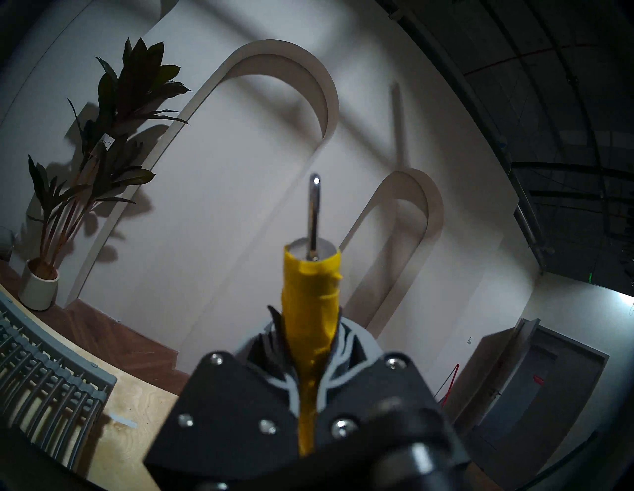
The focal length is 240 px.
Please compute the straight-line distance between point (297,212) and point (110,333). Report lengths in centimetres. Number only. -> 143.2
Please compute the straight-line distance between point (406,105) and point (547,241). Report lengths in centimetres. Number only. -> 306.5
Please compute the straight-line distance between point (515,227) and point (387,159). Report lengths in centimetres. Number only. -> 237.6
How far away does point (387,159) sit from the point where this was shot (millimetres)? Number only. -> 1742
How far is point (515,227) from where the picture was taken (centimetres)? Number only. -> 280.6
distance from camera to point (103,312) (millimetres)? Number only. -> 1410
